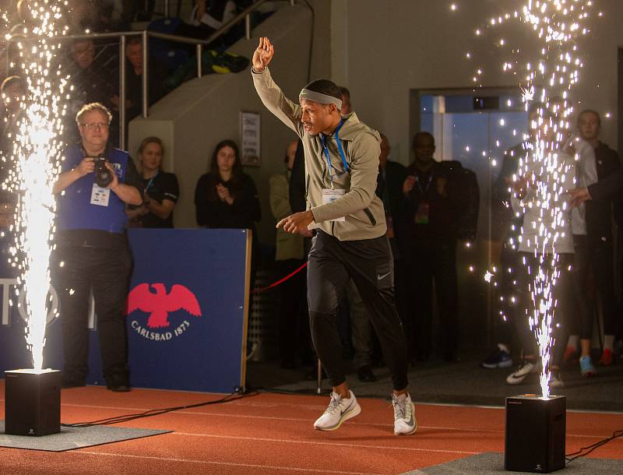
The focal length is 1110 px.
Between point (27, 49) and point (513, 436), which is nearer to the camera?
point (513, 436)

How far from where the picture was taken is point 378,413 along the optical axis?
732cm

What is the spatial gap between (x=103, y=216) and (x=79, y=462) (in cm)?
326

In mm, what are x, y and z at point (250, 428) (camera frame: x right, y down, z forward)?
(-367, 1149, 6695)

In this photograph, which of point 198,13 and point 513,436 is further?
point 198,13

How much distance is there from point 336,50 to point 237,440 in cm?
632

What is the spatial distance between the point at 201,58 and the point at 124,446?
6.10 metres

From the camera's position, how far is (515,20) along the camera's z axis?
10906 millimetres

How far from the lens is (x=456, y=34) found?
37.1ft

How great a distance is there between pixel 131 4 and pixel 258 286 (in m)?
4.15

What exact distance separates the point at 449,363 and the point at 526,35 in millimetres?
3238

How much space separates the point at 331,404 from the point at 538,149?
2.81 metres

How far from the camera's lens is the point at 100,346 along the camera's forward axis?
8.49 metres

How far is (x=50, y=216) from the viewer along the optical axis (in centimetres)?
846

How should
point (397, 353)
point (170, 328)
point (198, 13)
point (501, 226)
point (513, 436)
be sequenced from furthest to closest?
point (198, 13), point (501, 226), point (170, 328), point (397, 353), point (513, 436)

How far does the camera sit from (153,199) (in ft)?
31.7

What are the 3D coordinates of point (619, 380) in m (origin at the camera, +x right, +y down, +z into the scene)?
(2.44, 1.13, 8.83)

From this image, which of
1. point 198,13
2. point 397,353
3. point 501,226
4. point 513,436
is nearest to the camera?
point 513,436

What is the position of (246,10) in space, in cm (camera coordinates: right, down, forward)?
(-67, -235, 1152)

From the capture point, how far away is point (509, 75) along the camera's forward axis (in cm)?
1128

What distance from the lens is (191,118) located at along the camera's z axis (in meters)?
10.5

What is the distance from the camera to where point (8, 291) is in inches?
355

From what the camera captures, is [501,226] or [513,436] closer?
[513,436]
